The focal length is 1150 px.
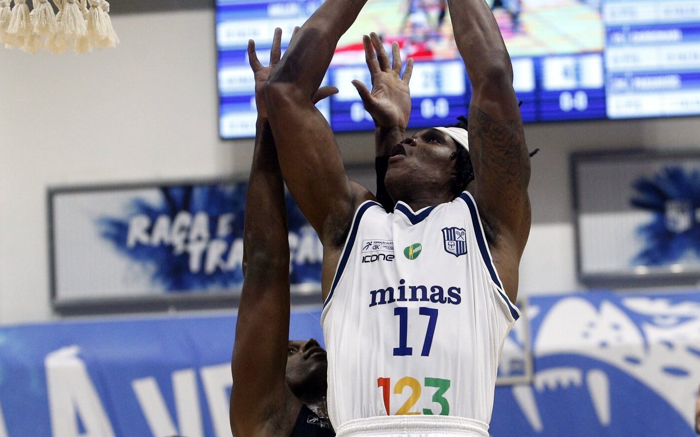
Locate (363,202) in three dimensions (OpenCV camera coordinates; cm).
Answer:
(4, -4, 300)

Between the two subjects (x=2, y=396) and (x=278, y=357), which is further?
(x=2, y=396)

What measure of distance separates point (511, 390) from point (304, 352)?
764 centimetres

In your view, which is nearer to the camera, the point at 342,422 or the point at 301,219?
the point at 342,422

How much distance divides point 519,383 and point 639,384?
1152mm

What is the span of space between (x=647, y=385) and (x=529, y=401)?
1.13 m

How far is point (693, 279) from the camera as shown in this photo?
40.0 ft

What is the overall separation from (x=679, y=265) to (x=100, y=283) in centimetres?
622

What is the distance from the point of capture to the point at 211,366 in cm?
1126

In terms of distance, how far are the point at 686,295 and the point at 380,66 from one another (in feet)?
28.9

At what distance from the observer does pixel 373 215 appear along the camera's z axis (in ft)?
9.65

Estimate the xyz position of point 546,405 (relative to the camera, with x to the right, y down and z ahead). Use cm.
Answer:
(187, 178, 1084)

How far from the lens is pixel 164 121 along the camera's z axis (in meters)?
13.0

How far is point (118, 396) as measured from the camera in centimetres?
1130

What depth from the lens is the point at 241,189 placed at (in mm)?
12539

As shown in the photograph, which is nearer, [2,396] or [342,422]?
[342,422]

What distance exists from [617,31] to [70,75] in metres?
6.06

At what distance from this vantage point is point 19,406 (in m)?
11.4

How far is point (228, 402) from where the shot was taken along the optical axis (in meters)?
11.4

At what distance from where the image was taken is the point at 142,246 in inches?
495

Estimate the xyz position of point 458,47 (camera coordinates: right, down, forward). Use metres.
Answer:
(0.29, -0.45, 3.03)
